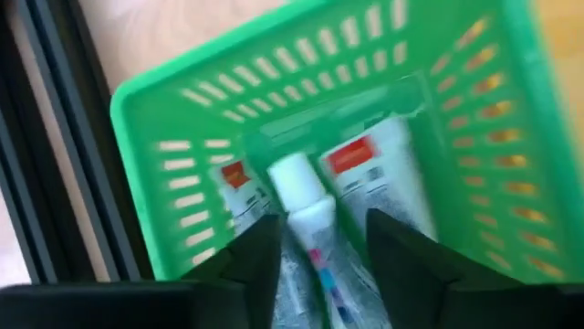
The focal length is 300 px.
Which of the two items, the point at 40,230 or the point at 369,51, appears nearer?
the point at 369,51

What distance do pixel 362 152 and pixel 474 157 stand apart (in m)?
0.039

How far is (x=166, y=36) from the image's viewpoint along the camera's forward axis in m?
0.154

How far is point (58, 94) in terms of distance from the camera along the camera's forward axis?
6.21 inches

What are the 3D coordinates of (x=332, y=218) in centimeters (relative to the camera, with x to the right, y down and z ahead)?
(1.5, 2.0, 11.8)

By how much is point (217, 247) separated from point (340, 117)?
0.249ft

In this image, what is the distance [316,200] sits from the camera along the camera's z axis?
0.119 meters

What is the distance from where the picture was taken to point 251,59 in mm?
92

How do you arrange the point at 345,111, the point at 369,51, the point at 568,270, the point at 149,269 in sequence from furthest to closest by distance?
the point at 149,269
the point at 345,111
the point at 369,51
the point at 568,270

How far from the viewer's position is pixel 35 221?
0.555 feet

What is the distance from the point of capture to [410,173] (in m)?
0.116

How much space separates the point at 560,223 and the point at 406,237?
0.035m

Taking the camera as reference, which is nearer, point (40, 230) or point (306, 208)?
point (306, 208)

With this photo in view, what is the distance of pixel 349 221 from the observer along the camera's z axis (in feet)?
0.415

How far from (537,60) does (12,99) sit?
25.5cm

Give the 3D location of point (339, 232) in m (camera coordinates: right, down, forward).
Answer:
(0.019, 0.027, 0.123)

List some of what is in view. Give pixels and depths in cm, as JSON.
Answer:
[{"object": "white tube", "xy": [310, 215], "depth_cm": 11.7}]

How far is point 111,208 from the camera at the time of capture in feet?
0.496
